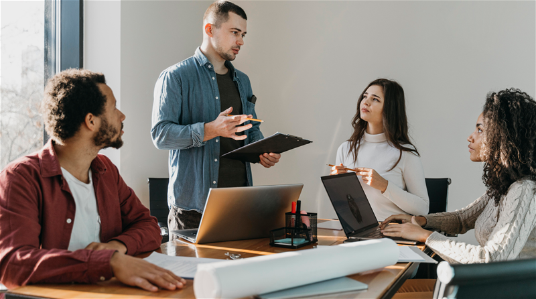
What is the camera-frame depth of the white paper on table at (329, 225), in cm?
179.4
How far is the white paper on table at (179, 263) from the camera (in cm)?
108.1
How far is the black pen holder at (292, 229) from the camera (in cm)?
140.7
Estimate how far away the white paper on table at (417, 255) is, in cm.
121.0
